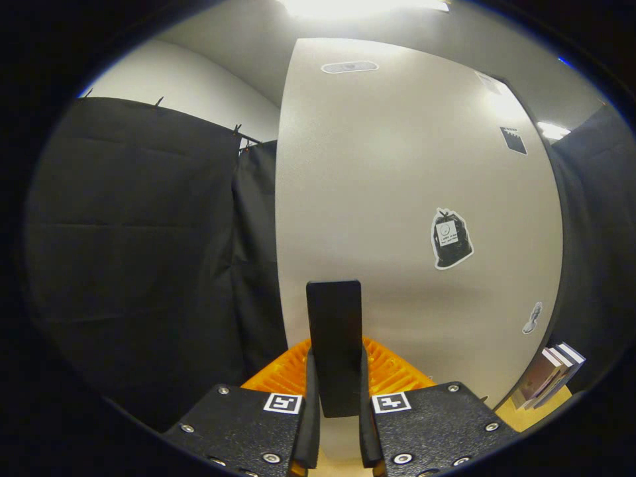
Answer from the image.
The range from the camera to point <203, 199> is 0.951 m.
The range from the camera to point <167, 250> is 0.755 m.
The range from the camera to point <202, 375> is 0.671 m.
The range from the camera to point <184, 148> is 0.866 m.
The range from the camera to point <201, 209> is 0.930 m.
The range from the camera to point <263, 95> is 1.965 m.
